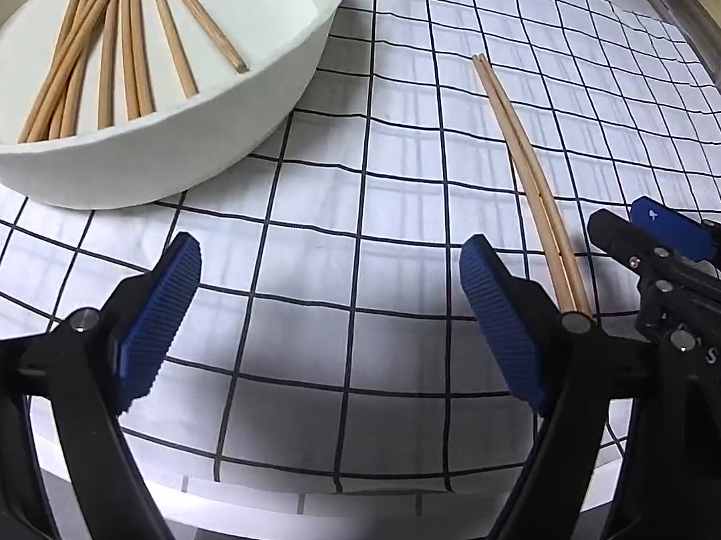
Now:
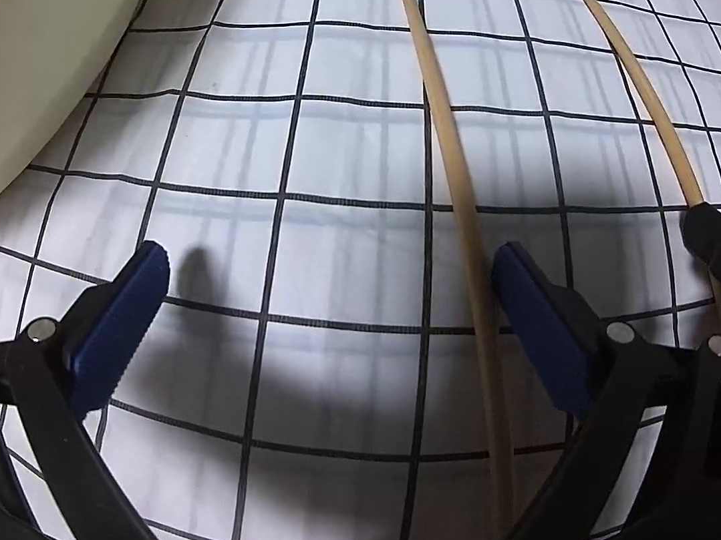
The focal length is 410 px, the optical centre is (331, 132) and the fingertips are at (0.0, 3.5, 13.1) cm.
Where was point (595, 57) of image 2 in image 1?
[588, 123]
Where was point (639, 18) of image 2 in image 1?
[613, 100]
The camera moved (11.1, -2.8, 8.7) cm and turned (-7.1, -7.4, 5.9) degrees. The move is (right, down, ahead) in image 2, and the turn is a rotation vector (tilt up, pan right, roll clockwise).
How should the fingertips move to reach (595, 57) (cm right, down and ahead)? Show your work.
Match in image 1: (588, 123)
Lens distortion: too large to triangulate
Depth by eye ~ 15.6 cm
Right of the camera ~ 12.0 cm
Down from the camera ~ -3.4 cm
Offset = (right, down, depth) - fingertips = (12.0, -3.4, 15.6) - (0.0, 3.5, 13.1) = (12.0, -6.9, 2.5) cm
Between the fingers? no
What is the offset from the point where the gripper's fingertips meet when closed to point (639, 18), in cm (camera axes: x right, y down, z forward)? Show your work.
Match in image 1: (613, 100)
Lens distortion: too large to triangulate
Depth by eye ~ 16.9 cm
Right of the camera ~ 16.7 cm
Down from the camera ~ -6.2 cm
Offset = (right, down, depth) - fingertips = (16.7, -6.2, 16.9) - (0.0, 3.5, 13.1) = (16.7, -9.7, 3.8) cm
Between the fingers? no
